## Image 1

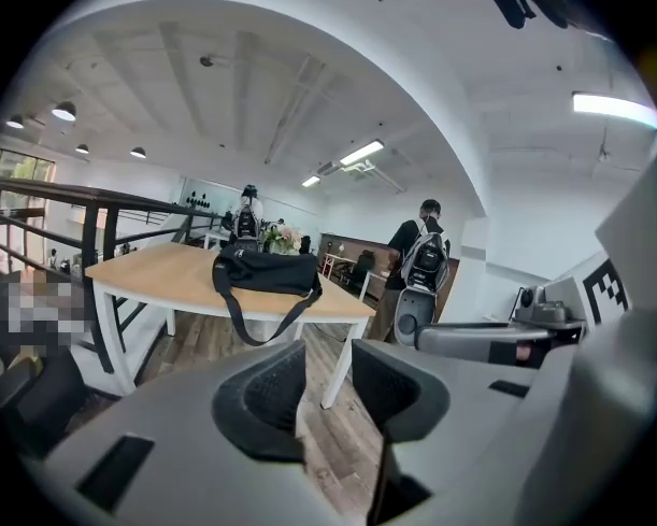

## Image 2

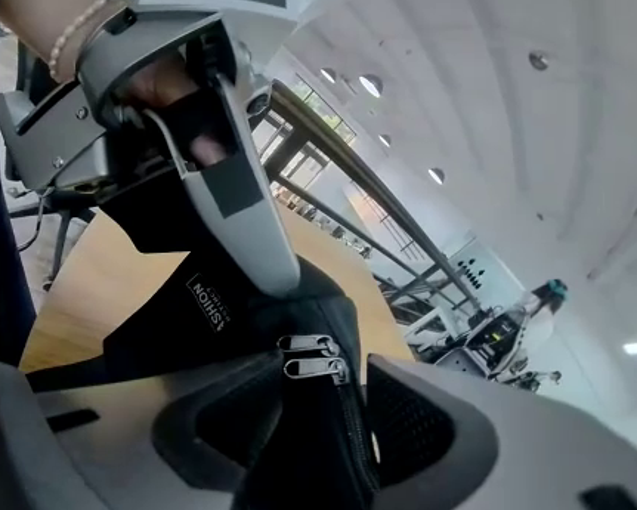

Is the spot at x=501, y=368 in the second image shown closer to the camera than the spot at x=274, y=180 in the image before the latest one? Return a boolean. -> true
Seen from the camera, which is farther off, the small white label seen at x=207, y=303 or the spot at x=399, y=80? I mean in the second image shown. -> the spot at x=399, y=80
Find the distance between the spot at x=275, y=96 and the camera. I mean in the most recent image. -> 0.53 m
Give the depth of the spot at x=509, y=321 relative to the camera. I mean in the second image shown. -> 1.13 m
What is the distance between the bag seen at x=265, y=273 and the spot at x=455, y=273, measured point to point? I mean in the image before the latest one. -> 2.93 m
